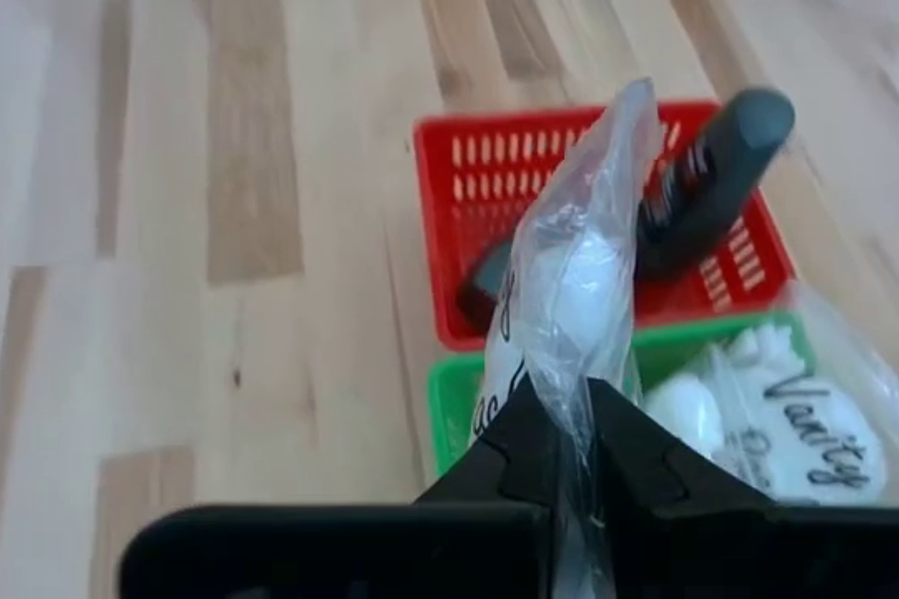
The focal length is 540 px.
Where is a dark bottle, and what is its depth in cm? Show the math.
Pixel: (690, 213)
Endpoints: (646, 276), (769, 90)
Span in pixels = sqrt((769 - 646)^2 + (276 - 90)^2) = 223 px
Real span: about 9.8 cm
Depth = focal length * real span / span in pixels = 540 * 9.8 / 223 = 23.7 cm
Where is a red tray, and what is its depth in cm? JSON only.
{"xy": [490, 157], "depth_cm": 26.7}
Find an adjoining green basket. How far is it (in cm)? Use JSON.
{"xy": [668, 346], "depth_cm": 21.5}
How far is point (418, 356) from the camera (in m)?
0.259
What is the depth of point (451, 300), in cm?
22.8
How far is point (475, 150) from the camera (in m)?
0.262
